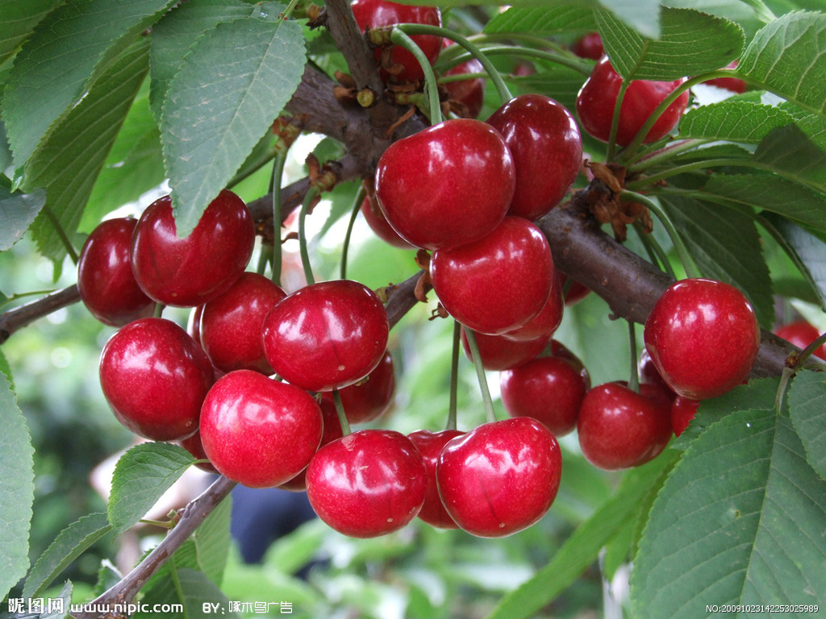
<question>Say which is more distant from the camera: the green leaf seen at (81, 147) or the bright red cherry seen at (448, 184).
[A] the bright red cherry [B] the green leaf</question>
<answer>[B] the green leaf</answer>
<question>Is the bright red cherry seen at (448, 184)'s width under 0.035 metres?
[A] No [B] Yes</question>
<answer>[B] Yes</answer>
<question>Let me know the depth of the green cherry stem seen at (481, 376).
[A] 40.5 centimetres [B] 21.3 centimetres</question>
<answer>[B] 21.3 centimetres</answer>
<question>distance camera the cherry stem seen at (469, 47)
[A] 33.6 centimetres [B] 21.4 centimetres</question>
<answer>[B] 21.4 centimetres</answer>
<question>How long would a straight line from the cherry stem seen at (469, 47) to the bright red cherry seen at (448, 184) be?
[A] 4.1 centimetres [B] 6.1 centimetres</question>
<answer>[A] 4.1 centimetres</answer>
